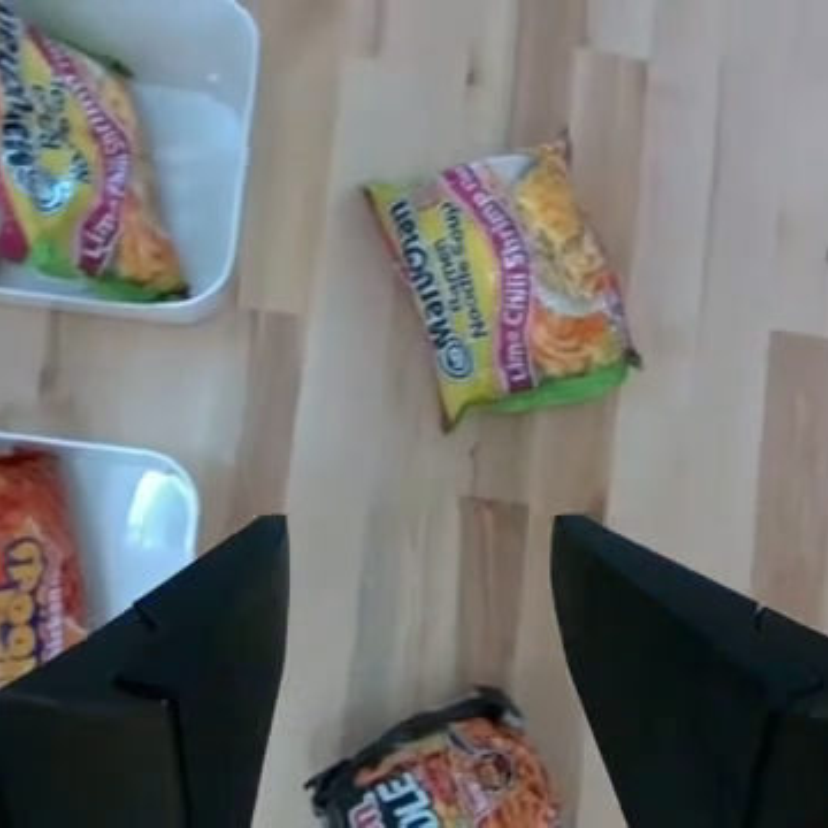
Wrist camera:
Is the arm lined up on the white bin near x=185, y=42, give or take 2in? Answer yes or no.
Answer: No.
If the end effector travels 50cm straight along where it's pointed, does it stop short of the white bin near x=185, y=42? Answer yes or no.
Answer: No.
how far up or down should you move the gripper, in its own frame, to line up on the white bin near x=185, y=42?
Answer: Up by 4.1in.
